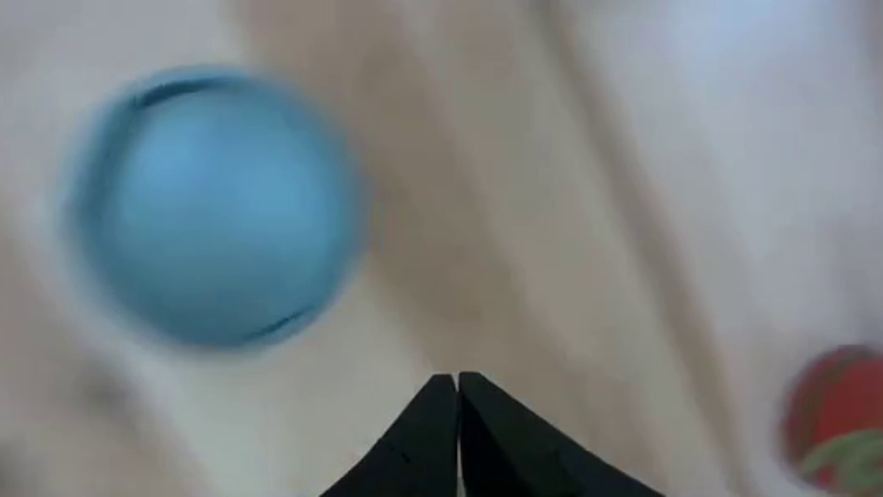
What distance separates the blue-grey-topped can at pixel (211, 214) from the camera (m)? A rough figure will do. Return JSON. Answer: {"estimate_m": 0.17}
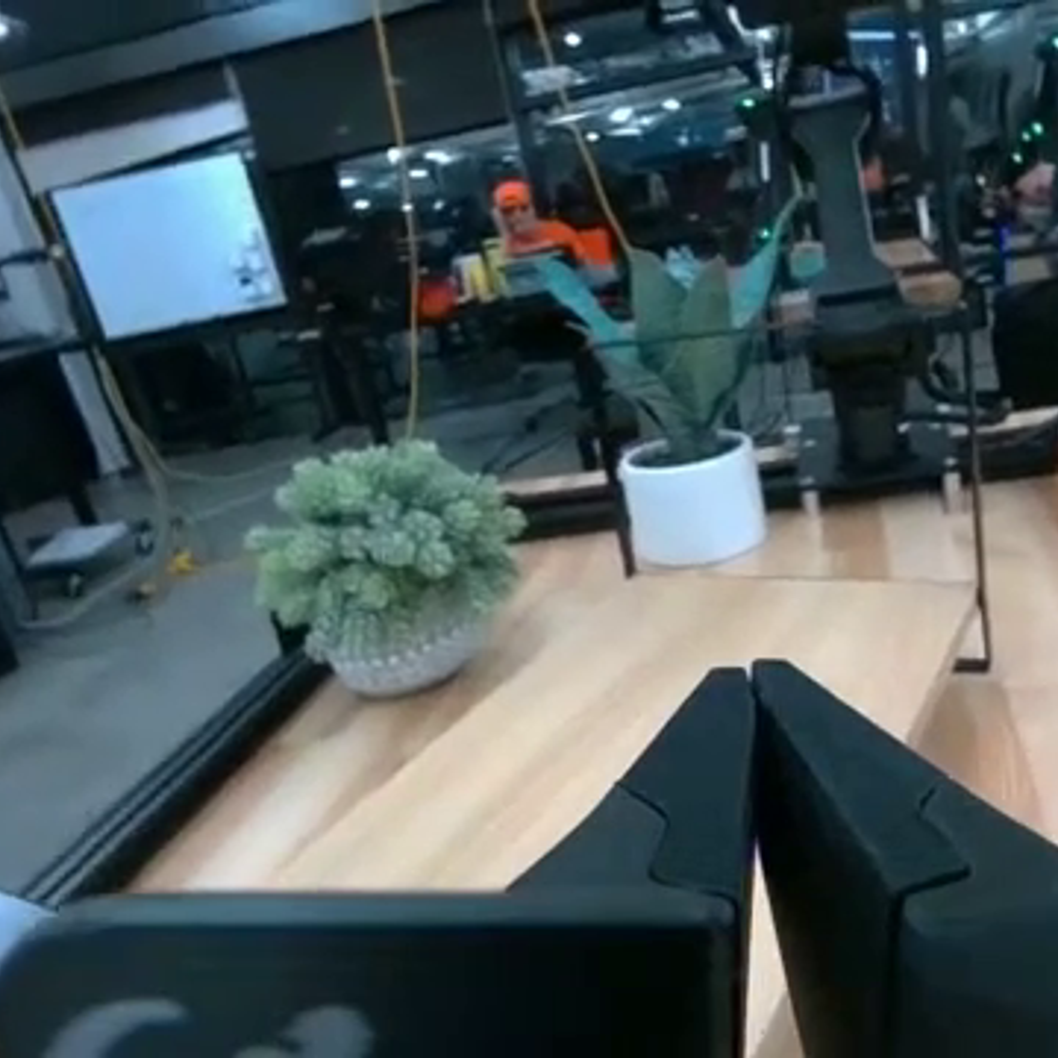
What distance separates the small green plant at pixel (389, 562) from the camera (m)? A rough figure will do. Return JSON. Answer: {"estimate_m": 0.50}
